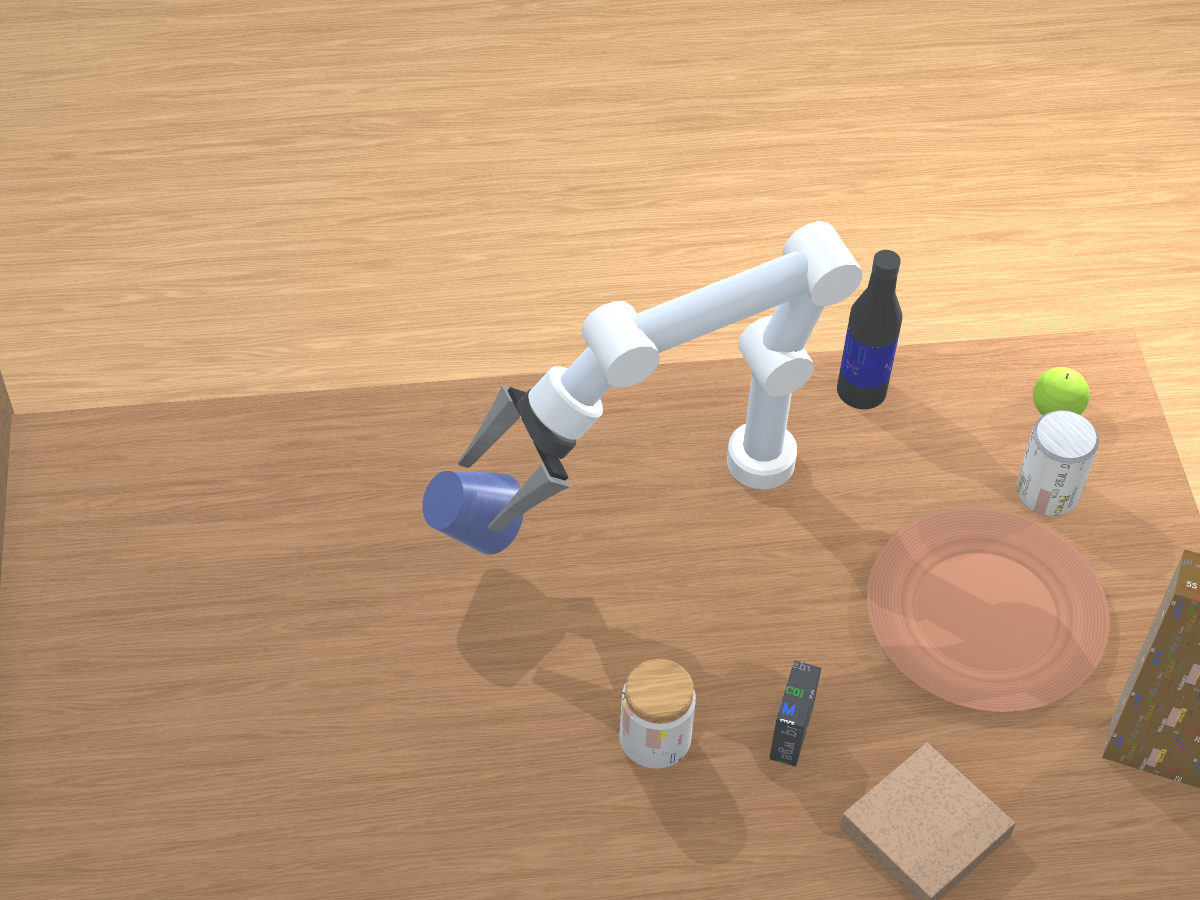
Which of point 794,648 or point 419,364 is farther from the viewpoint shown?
point 419,364

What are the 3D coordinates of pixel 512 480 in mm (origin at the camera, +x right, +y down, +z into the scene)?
(-95, 33, 2259)

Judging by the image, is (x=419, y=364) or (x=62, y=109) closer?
(x=419, y=364)

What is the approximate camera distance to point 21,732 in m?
2.191

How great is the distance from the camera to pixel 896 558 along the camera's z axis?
2.335 meters

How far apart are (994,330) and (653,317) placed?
1440 millimetres

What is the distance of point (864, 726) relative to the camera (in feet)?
7.277

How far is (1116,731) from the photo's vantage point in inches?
84.80

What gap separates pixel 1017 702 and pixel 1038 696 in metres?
0.025

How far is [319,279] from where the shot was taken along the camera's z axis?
11.393ft

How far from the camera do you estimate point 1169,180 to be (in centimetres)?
365.7

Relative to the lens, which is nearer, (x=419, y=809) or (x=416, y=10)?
(x=419, y=809)

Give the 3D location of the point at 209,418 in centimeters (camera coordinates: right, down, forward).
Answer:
(-46.0, -3.7, 244.9)

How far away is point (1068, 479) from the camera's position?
2.329 metres

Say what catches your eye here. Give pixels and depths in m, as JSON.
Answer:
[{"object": "box", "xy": [927, 825], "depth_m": 2.114}, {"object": "bottle", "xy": [872, 337], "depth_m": 2.374}]

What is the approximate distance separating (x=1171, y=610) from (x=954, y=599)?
37.5 centimetres

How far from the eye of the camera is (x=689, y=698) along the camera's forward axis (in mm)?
2110

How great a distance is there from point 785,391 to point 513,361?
3.805 ft
